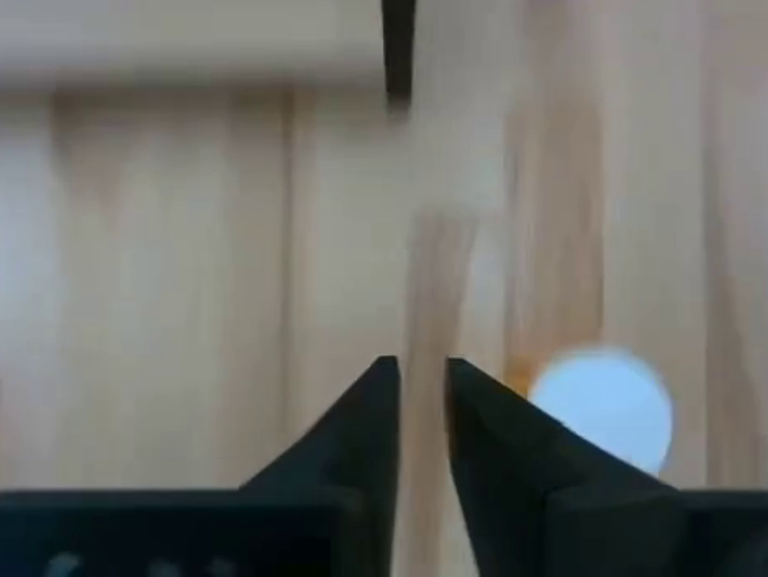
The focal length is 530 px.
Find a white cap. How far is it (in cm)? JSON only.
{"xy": [601, 407], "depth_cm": 17.4}
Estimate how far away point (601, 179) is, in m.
0.238
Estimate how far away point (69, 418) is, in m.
0.248
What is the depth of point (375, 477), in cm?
6.1
